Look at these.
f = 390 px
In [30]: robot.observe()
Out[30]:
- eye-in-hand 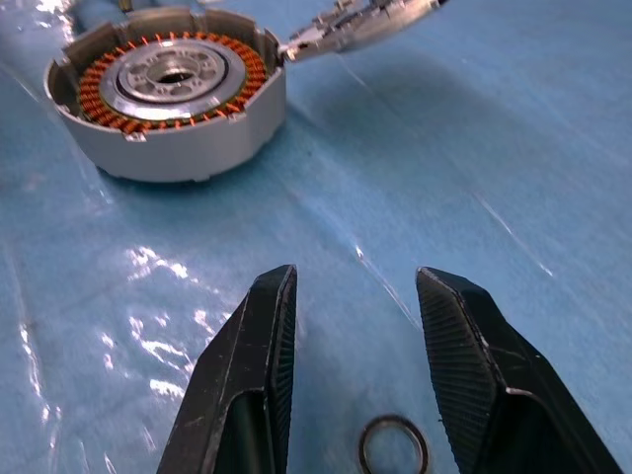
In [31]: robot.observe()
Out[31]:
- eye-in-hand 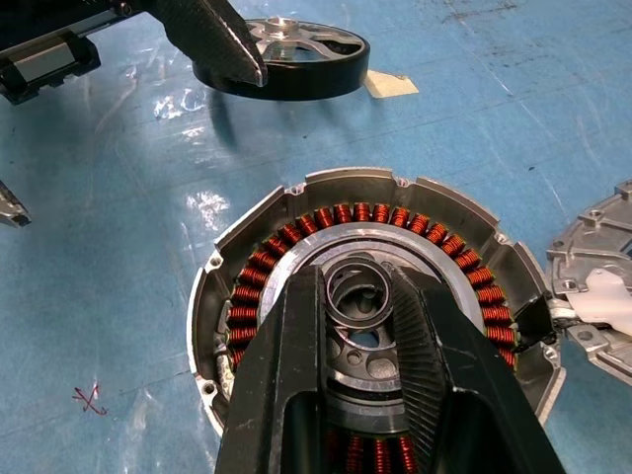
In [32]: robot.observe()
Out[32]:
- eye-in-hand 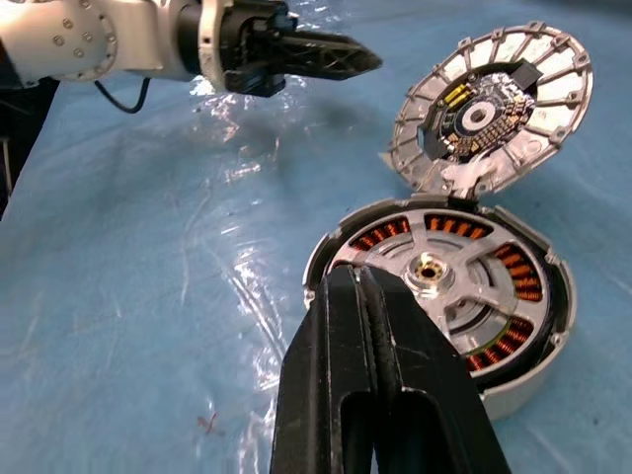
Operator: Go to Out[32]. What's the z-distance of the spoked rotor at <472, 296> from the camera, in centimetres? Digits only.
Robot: 14.3
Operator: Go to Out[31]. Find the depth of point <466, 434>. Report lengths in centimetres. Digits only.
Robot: 6.2
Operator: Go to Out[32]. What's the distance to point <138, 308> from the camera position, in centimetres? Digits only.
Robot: 20.0
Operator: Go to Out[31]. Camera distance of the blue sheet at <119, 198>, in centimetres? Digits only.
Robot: 16.1
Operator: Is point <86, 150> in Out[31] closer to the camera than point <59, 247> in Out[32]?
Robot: yes
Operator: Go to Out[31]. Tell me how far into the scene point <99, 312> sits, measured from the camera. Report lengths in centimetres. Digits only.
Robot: 13.5
